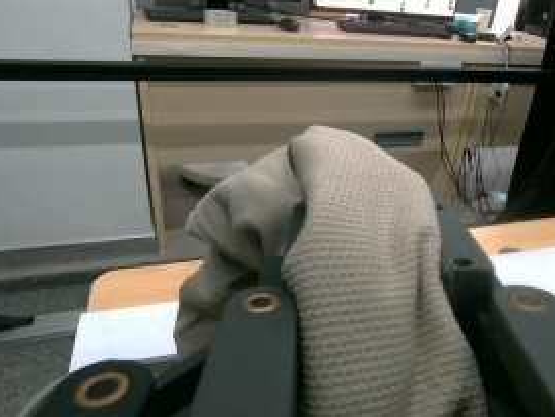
From the lens, the cloth at x=358, y=300 is about 0.07 m away.
The camera sees the point at x=533, y=114 at a depth of 1.40 m.
The estimated depth of the point at x=480, y=29 from the camera is 1.94 m.
